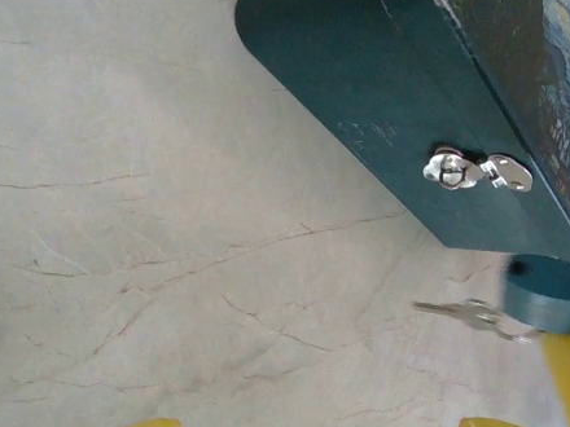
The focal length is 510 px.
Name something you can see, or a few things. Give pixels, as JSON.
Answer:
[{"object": "key", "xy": [460, 313]}]

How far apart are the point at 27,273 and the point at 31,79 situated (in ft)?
0.16

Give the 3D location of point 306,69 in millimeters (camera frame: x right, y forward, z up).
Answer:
(7, 169, 47)

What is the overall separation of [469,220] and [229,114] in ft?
0.38

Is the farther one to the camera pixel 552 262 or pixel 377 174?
pixel 377 174

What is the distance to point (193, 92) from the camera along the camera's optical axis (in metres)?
0.16

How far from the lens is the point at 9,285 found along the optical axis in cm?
12.9

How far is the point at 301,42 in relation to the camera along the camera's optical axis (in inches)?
6.14

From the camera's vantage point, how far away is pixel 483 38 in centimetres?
13.1

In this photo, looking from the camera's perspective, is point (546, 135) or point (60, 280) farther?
point (546, 135)

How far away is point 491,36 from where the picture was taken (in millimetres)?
134

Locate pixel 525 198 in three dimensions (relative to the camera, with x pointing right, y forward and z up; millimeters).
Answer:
(88, 181, 5)

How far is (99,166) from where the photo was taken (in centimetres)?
14.3

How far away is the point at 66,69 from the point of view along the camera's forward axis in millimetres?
137

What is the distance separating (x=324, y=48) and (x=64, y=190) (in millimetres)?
83

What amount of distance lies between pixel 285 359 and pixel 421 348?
3.70 inches

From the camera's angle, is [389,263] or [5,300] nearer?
[5,300]

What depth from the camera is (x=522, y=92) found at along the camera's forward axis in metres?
0.15
